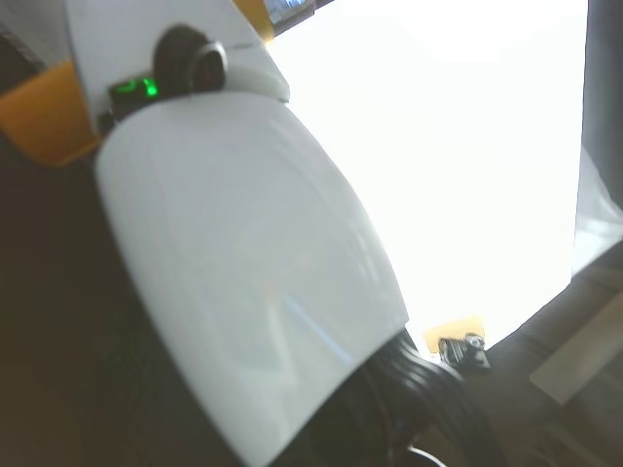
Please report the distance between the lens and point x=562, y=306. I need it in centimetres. Around 168.0 cm.
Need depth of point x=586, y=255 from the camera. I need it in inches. Around 24.1 in.
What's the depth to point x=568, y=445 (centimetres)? Around 148.5 cm.
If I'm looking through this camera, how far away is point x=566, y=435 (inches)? Around 58.8 in.
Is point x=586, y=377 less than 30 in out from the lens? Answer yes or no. No.
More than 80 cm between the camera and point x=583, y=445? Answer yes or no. Yes.
